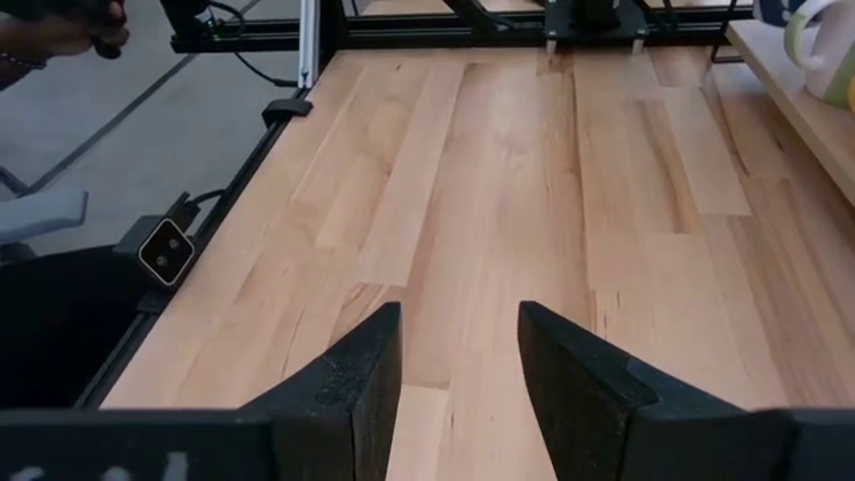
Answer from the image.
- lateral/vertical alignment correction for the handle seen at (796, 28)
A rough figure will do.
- 288 millimetres right, 95 millimetres up
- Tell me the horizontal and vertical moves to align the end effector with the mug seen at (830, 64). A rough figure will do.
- 324 millimetres right, 69 millimetres up
